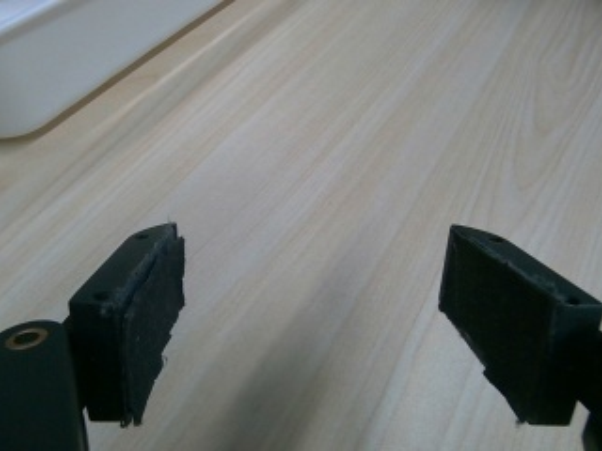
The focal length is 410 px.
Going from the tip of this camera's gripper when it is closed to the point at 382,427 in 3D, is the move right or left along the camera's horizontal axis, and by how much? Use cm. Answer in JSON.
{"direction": "right", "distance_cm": 2.4}

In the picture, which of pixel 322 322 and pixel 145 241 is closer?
pixel 145 241

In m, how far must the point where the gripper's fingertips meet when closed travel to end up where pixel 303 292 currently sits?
0.041

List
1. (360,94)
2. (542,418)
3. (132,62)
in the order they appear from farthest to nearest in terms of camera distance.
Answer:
1. (360,94)
2. (132,62)
3. (542,418)

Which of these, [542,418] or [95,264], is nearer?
[542,418]

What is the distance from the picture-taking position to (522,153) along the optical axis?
0.207 meters

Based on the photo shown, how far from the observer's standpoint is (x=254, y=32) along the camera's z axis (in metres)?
0.215

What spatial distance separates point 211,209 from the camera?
0.161 metres

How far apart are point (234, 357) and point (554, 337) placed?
3.79 inches

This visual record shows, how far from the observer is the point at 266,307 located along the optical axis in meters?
0.146

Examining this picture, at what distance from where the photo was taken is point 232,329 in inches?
5.51

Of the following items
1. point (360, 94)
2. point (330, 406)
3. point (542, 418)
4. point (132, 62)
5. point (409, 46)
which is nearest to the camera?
point (542, 418)

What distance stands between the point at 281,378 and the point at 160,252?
73 mm

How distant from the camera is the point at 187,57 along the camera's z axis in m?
0.198

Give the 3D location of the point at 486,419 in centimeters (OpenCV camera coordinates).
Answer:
(6.3, 6.6, 14.2)

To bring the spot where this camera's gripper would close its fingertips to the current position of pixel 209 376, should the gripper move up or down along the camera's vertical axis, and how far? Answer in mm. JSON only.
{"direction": "down", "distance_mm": 42}

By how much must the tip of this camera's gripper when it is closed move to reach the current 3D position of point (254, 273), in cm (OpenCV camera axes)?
(-2.0, 1.0, 3.7)

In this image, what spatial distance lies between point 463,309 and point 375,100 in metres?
0.142

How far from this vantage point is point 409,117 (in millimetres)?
205

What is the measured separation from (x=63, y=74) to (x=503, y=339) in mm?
164

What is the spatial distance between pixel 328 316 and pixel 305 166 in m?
0.067

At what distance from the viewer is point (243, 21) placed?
0.716 feet

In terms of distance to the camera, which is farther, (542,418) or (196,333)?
(196,333)

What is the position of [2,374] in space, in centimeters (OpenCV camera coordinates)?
(-4.2, 2.1, 5.4)

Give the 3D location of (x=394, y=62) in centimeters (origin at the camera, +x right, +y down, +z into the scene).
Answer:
(5.0, -8.8, 22.3)

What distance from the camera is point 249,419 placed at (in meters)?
0.128

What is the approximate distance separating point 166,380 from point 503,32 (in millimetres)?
268
